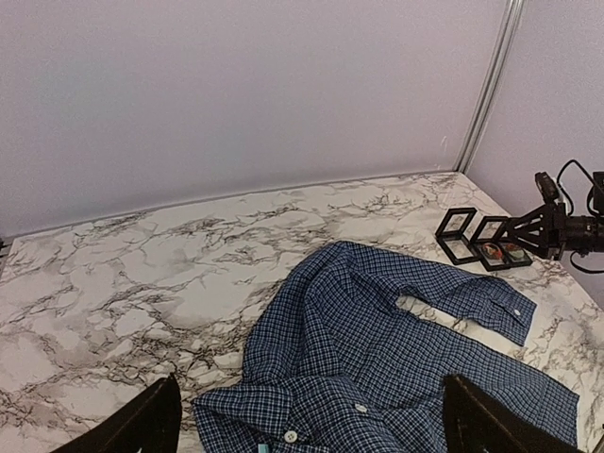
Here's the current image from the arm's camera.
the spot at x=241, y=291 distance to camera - 17 inches
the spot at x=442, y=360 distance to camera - 15 inches
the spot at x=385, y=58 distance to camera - 22 inches
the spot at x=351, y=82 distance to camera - 23 inches
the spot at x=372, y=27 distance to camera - 20 inches
